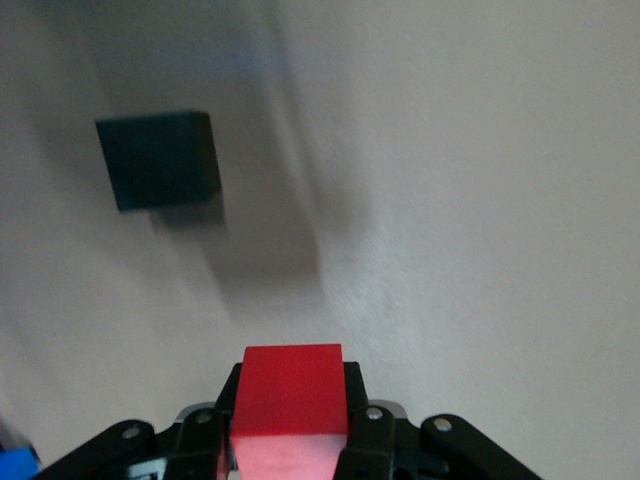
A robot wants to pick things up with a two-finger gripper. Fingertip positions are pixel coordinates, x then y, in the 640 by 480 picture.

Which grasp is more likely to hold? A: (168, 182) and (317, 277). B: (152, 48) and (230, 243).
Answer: B

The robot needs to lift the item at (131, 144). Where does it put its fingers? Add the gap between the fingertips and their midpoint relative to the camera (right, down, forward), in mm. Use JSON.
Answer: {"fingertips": [[159, 71], [186, 232]], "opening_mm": 68, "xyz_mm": [-64, -37, 167]}

